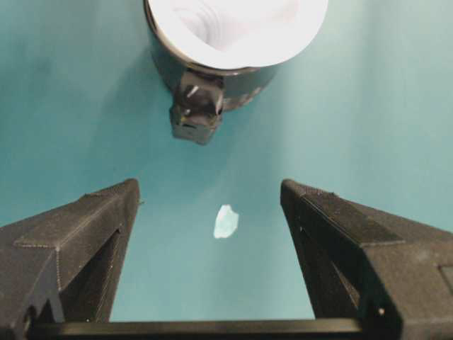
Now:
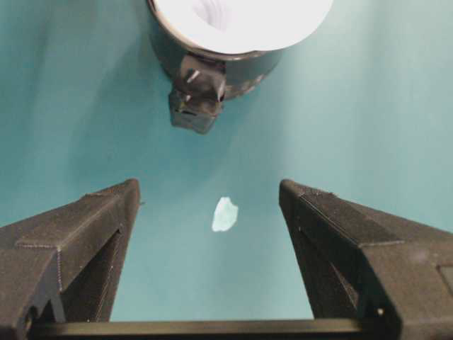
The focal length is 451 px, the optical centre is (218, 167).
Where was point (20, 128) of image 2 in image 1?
[28, 142]
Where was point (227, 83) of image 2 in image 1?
[226, 97]
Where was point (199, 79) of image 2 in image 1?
[198, 94]
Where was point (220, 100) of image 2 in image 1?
[218, 114]
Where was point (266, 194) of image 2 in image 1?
[266, 201]
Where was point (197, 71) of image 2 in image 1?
[196, 86]
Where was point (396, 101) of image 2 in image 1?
[390, 109]
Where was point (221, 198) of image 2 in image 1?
[222, 206]
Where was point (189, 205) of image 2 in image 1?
[191, 213]
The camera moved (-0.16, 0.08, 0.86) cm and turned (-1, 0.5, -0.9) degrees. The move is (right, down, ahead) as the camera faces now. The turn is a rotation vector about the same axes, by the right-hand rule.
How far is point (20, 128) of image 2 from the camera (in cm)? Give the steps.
Same point in image 1: (28, 142)
Lens distortion: small
Corrected for the turn = (28, 142) rotated by (1, -0.5, 0.9) degrees = (24, 131)
Parallax in x = 24 - 20 = 4 px, too small to triangulate
Depth ≈ 23.2 cm
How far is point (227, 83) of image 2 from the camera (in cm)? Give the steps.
Same point in image 1: (226, 97)
Lens distortion: small
Corrected for the turn = (226, 97) rotated by (1, -0.5, 0.9) degrees = (223, 89)
Parallax in y = 89 - 83 = 6 px, too small to triangulate
Depth ≈ 20.4 cm
